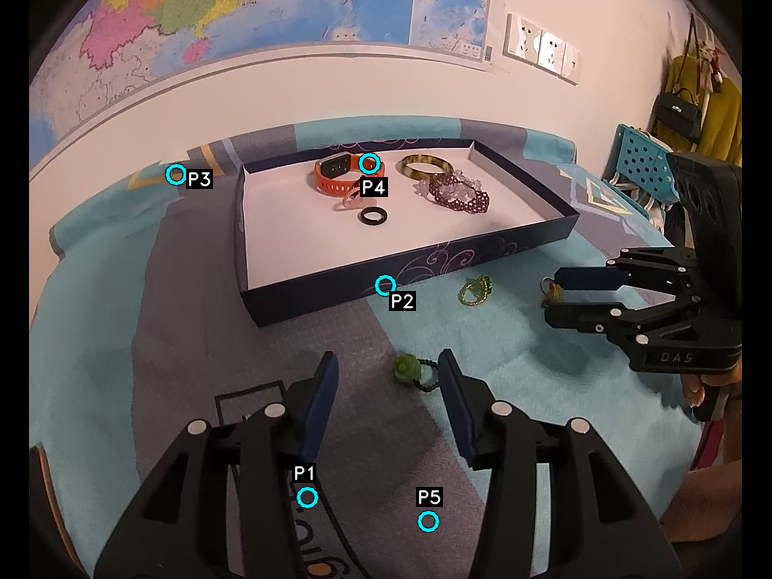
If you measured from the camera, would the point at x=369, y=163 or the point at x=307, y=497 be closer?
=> point at x=307, y=497
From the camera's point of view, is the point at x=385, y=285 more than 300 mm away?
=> No.
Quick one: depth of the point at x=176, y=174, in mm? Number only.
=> 247
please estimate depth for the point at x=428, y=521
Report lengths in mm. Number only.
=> 87
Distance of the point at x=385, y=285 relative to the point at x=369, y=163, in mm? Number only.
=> 164
